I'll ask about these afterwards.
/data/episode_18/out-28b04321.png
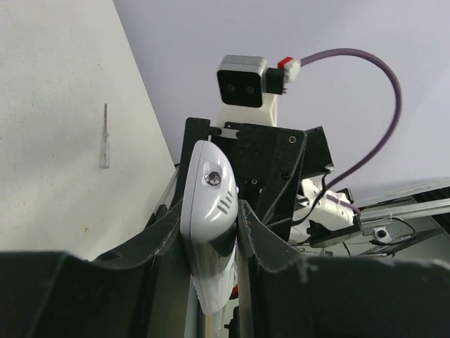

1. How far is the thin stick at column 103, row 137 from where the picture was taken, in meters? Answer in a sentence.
The thin stick at column 103, row 137 is at a depth of 0.494 m.
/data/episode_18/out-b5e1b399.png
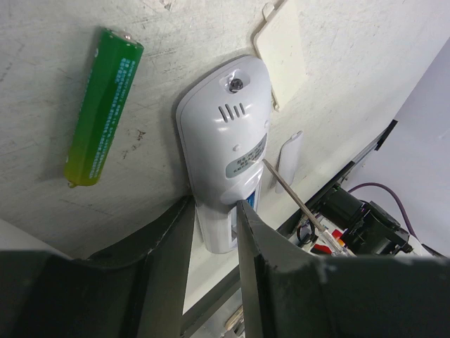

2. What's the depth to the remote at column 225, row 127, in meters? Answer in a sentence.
Seen from the camera, the remote at column 225, row 127 lies at a depth of 0.106 m.
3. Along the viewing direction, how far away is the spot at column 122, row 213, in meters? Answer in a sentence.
The depth of the spot at column 122, row 213 is 0.118 m.
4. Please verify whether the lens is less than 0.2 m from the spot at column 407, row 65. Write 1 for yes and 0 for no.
0
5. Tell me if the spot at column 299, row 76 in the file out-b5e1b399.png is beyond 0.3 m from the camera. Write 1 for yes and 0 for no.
0
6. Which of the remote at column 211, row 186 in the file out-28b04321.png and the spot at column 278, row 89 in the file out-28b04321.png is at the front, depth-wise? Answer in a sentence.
Out of the remote at column 211, row 186 in the file out-28b04321.png and the spot at column 278, row 89 in the file out-28b04321.png, closest to the camera is the remote at column 211, row 186 in the file out-28b04321.png.
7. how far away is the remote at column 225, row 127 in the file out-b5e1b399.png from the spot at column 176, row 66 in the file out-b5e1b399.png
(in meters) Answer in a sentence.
The real-world distance between the spot at column 176, row 66 in the file out-b5e1b399.png and the remote at column 225, row 127 in the file out-b5e1b399.png is approximately 0.028 m.
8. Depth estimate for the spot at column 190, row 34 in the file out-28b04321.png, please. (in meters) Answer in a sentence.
Measured from the camera, the spot at column 190, row 34 in the file out-28b04321.png is 0.686 m away.
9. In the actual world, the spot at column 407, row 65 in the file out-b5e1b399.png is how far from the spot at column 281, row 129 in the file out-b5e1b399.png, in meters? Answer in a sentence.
The vector from the spot at column 407, row 65 in the file out-b5e1b399.png to the spot at column 281, row 129 in the file out-b5e1b399.png has a length of 0.296 m.
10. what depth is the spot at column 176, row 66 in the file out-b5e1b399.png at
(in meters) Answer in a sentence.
The spot at column 176, row 66 in the file out-b5e1b399.png is at a depth of 0.091 m.
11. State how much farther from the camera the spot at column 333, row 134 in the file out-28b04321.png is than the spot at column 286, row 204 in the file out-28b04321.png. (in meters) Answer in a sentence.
The depth offset of the spot at column 333, row 134 in the file out-28b04321.png relative to the spot at column 286, row 204 in the file out-28b04321.png is 0.536 m.
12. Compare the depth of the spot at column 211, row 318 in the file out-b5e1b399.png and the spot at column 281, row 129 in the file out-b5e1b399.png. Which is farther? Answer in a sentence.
Of the spot at column 211, row 318 in the file out-b5e1b399.png and the spot at column 281, row 129 in the file out-b5e1b399.png, the more distant from the viewpoint is the spot at column 211, row 318 in the file out-b5e1b399.png.
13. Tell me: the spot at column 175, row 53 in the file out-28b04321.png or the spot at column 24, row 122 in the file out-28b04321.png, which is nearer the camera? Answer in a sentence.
Of the spot at column 24, row 122 in the file out-28b04321.png and the spot at column 175, row 53 in the file out-28b04321.png, the one nearer the lens is the spot at column 24, row 122 in the file out-28b04321.png.
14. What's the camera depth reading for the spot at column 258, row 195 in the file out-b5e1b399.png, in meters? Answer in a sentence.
Seen from the camera, the spot at column 258, row 195 in the file out-b5e1b399.png lies at a depth of 0.176 m.
